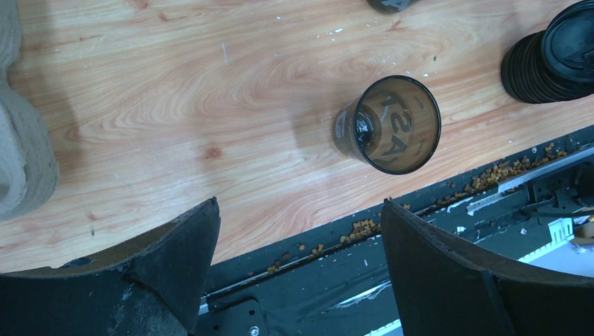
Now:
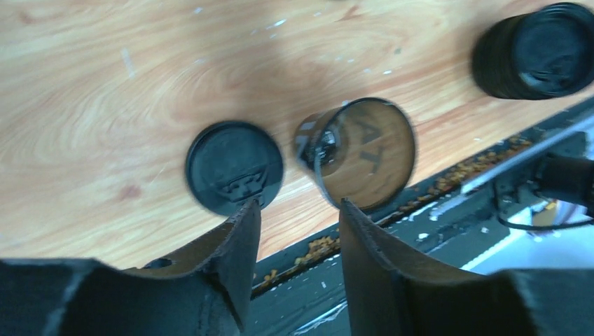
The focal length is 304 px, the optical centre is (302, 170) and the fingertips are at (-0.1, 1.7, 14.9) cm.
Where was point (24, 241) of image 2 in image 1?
[134, 182]
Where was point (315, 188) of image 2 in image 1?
[361, 169]
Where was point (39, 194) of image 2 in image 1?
[149, 146]
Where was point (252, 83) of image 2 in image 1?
[314, 75]
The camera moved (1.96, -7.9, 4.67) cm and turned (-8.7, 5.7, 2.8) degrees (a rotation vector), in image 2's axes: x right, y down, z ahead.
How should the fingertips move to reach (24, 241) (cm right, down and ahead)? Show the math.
Match in image 1: (134, 182)
Lens distortion: small
Corrected for the turn = (134, 182) rotated by (8.7, -5.7, -2.8) degrees = (91, 145)
Parallax in y = 145 - 241 = -96 px
Pixels from centre = 145 - 170 = -25 px
Depth = (focal length * move down - pixels from centre * move ahead) / parallax = (304 * (-7.9) - (-25) * 4.67) / (-96) = (-2401.6 - (-116.75)) / (-96) = -2284.85 / (-96) = 23.8 cm
Right of the camera: about -22.1 cm
Down from the camera: about 5.6 cm
From the fingertips = (right, down, depth) - fingertips = (-22.1, 5.6, 23.8) - (-0.1, 1.7, 14.9) = (-22.0, 3.9, 8.9) cm
Would closing now pinch that exact spot? no
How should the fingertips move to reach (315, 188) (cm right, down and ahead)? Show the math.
Match in image 1: (361, 169)
Lens distortion: small
Corrected for the turn = (361, 169) rotated by (8.7, -5.7, -2.8) degrees = (329, 121)
Parallax in y = 121 - 188 = -67 px
Pixels from centre = 121 - 170 = -49 px
Depth = (focal length * move down - pixels from centre * move ahead) / parallax = (304 * (-7.9) - (-49) * 4.67) / (-67) = (-2401.6 - (-228.83)) / (-67) = -2172.77 / (-67) = 32.4 cm
Right of the camera = (x - centre x) * depth / focal length = (315 - 302) * 32.4 / 304 = 1.4 cm
Down from the camera = (y - centre y) * depth / focal length = (188 - 170) * 32.4 / 304 = 1.9 cm
From the fingertips = (right, down, depth) - fingertips = (1.4, 1.9, 32.4) - (-0.1, 1.7, 14.9) = (1.5, 0.2, 17.5) cm
Would closing now pinch that exact spot? no
